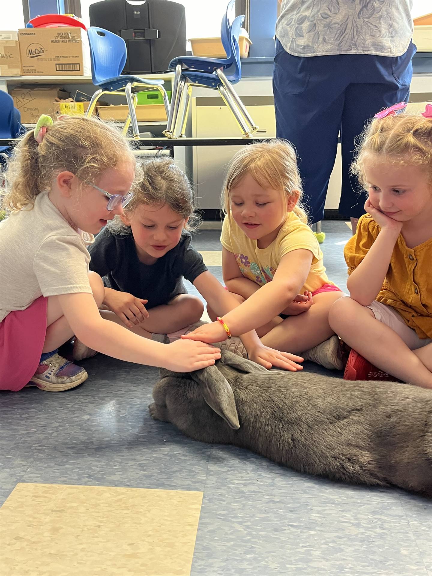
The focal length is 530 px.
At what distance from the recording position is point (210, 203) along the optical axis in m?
4.20

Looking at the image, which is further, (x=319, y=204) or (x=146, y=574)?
(x=319, y=204)

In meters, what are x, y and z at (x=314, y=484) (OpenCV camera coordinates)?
(0.18, 0.35, 0.95)

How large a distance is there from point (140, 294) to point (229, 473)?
768mm

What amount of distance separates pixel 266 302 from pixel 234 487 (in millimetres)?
511

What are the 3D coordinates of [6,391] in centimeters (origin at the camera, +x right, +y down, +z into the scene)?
(-53, 26, 134)

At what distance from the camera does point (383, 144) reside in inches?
50.1

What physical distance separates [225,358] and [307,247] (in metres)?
0.47

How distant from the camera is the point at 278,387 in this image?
40.7 inches

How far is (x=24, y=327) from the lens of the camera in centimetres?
130

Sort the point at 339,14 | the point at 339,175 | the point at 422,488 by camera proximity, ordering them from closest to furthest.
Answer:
the point at 422,488
the point at 339,14
the point at 339,175

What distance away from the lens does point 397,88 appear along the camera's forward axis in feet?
6.34

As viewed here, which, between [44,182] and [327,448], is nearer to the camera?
[327,448]

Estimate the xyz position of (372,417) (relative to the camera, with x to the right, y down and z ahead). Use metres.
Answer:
(0.28, 0.23, 0.94)

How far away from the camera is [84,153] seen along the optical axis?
1198mm

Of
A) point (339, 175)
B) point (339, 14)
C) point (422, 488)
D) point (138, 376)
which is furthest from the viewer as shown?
point (339, 175)

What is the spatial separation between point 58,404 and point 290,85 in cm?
139

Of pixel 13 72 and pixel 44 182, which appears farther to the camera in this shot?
pixel 13 72

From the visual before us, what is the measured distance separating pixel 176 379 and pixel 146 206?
1.72 feet

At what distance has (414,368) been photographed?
1278mm

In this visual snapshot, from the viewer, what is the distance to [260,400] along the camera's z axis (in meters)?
1.01

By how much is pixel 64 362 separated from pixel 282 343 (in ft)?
1.97

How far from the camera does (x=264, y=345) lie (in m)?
1.43
